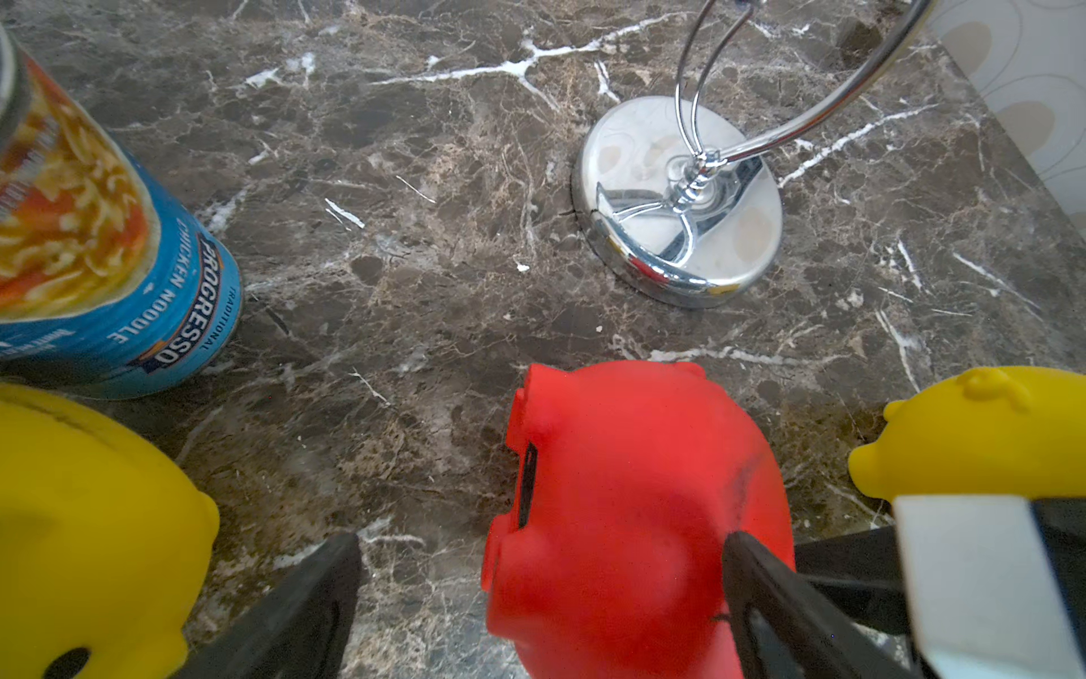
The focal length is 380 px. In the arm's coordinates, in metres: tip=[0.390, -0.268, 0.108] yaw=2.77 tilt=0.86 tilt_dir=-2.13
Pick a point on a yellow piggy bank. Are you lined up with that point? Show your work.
Yellow piggy bank: at (948, 432)
Going straight down, the gripper lands at: (497, 527)
Error right in the image ≈ 0.212 m
Error up in the image ≈ 0.039 m
Image right, in the arm's axes = (cos(yaw), sin(yaw)) = (cos(2.77), sin(2.77)) = (-0.932, 0.363)
Image up, in the arm's axes = (-sin(yaw), cos(yaw)) = (-0.363, -0.932)
Move = error right × image right + error up × image up = 0.212 × (-0.932, 0.363) + 0.039 × (-0.363, -0.932) = (-0.212, 0.041) m
New position = tip + move = (0.390, -0.268) + (-0.212, 0.041) = (0.178, -0.227) m
Length of the move = √((-0.212)² + 0.041²) = 0.216 m
Lined up (within 0.02 m)? 0.216 ≥ 0.02, so no
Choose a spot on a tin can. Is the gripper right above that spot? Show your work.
Tin can: at (119, 279)
Going straight down, the gripper lands at: (497, 527)
Error right in the image ≈ -0.133 m
Error up in the image ≈ 0.075 m
Image right, in the arm's axes = (cos(yaw), sin(yaw)) = (cos(2.77), sin(2.77)) = (-0.932, 0.363)
Image up, in the arm's axes = (-sin(yaw), cos(yaw)) = (-0.363, -0.932)
Move = error right × image right + error up × image up = -0.133 × (-0.932, 0.363) + 0.075 × (-0.363, -0.932) = (0.097, -0.118) m
New position = tip + move = (0.390, -0.268) + (0.097, -0.118) = (0.487, -0.386) m
Length of the move = √(0.097² + (-0.118)²) = 0.153 m
Lined up (within 0.02 m)? 0.153 ≥ 0.02, so no
